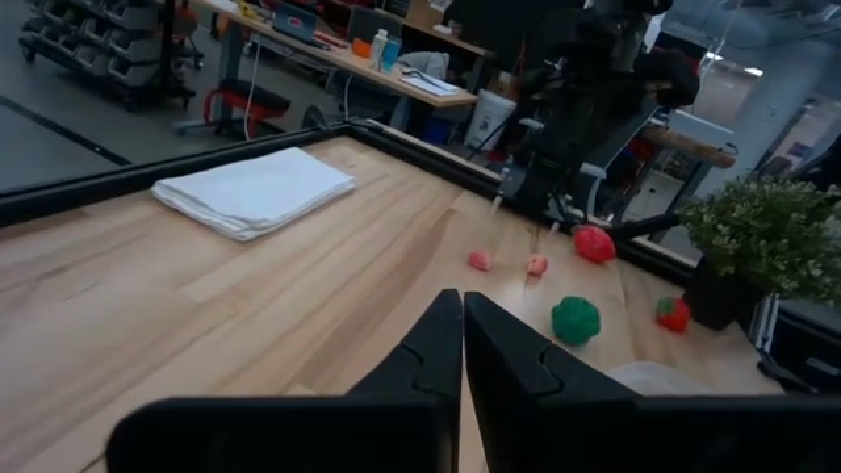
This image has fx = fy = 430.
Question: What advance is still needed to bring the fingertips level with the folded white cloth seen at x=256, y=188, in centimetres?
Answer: The approach depth from the fingertips to the folded white cloth is about 37.6 centimeters.

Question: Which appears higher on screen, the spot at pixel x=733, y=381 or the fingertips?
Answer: In the shot, the fingertips appear higher than the spot at pixel x=733, y=381.

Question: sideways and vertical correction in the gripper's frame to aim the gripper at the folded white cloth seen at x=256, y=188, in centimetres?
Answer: In the tool frame, pointing the fingers straight at the folded white cloth seen at x=256, y=188 calls for a shift of 20.1 centimeters to the left and 5.3 centimeters down.

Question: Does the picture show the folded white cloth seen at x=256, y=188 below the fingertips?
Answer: No.

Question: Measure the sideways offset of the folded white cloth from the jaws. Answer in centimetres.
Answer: With respect to the gripper tips, the lateral displacement of the folded white cloth is 20.1 centimeters to the left.

